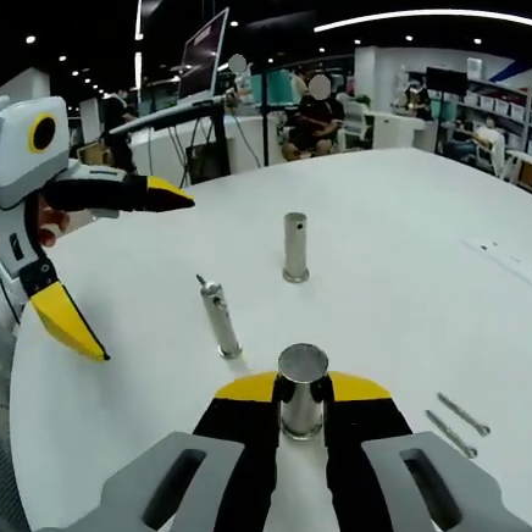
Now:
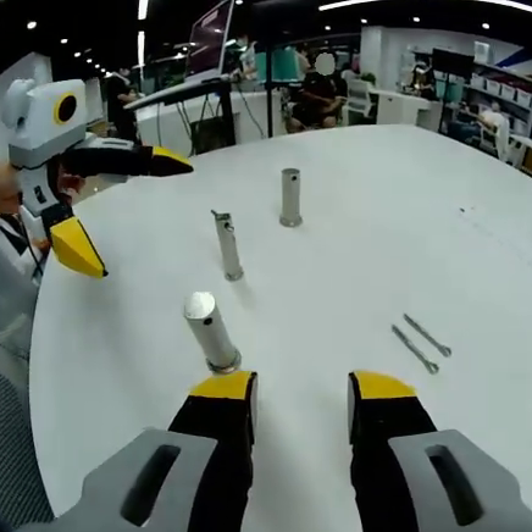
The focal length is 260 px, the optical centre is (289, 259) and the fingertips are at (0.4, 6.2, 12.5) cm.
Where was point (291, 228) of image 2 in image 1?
[296, 285]
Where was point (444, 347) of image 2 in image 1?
[482, 426]
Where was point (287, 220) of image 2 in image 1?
[292, 275]
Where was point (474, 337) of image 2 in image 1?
[505, 402]
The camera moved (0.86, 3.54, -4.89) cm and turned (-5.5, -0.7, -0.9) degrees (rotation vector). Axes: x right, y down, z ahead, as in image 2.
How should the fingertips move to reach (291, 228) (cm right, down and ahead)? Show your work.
Same point in image 1: (296, 285)
Lens distortion: small
Corrected for the turn = (296, 285) rotated by (5.5, 0.7, 0.9) degrees = (299, 260)
Disparity in y = 260 - 228 = 32 px
Pixels from centre = 260 - 259 = 1 px
Depth = (focal length · move down - pixels from centre · move ahead) / disparity = (260 · 3.54 - 1 · (-4.89)) / 32 = (920.4 - (-4.89)) / 32 = 925.29 / 32 = 28.9 cm
Right of the camera = (x - centre x) · depth / focal length = (291 - 289) · 28.9 / 260 = 0.2 cm
Down from the camera = (y - centre y) · depth / focal length = (228 - 259) · 28.9 / 260 = -3.4 cm
Offset = (right, down, depth) - fingertips = (0.2, -3.4, 28.9) - (0.4, 6.2, 12.5) = (-0.2, -9.6, 16.4) cm
Would closing now pinch that exact spot? no
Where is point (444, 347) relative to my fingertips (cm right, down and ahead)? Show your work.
Same point in image 1: (482, 426)
Lens distortion: too large to triangulate
Depth by eye ≈ 16.8 cm
Right of the camera ≈ 12.1 cm
Down from the camera ≈ 6.9 cm
Offset = (right, down, depth) - fingertips = (12.1, 6.9, 16.8) - (0.4, 6.2, 12.5) = (11.7, 0.7, 4.3) cm
Would closing now pinch that exact spot? no
